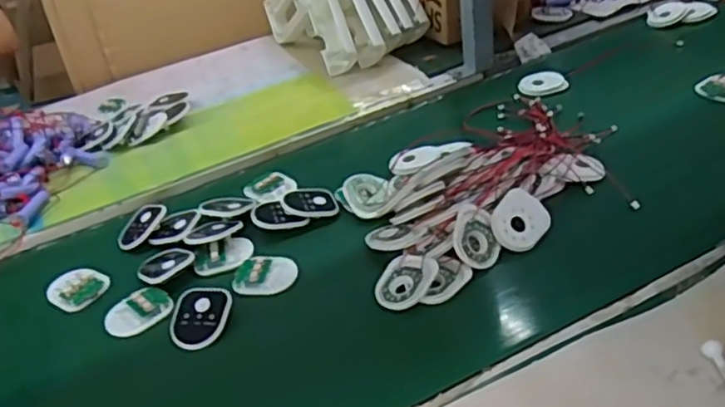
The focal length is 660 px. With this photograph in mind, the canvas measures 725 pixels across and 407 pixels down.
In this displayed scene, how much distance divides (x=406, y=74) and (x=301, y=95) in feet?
0.49

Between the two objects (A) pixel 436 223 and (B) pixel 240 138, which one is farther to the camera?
(B) pixel 240 138

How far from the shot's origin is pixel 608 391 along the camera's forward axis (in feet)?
1.49

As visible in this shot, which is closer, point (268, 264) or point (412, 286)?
point (412, 286)

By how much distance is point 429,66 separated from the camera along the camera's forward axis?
90.0cm

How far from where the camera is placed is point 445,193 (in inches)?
25.58

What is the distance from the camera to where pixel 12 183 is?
0.76 m

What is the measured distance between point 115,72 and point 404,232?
0.72 m

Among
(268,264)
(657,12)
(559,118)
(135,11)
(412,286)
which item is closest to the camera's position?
(412,286)

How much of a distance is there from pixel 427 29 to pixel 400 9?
0.05 metres

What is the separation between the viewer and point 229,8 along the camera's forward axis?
119.1 centimetres

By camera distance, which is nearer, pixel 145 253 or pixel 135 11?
pixel 145 253

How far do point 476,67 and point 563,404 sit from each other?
534 mm

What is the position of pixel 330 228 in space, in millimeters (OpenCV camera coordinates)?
(-32, 25, 663)

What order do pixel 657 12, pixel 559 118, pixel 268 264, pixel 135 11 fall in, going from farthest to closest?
pixel 135 11 → pixel 657 12 → pixel 559 118 → pixel 268 264

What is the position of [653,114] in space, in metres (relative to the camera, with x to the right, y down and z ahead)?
(0.329, -0.101, 0.745)

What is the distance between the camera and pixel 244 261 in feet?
2.10

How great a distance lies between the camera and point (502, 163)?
66.1 centimetres

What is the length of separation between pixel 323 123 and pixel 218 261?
25.6 centimetres

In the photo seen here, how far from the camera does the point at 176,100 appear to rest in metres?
0.89

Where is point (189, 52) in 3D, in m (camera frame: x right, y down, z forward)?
(-0.308, -0.268, 1.172)

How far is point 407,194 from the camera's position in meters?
0.66

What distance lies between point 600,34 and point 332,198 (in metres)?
0.49
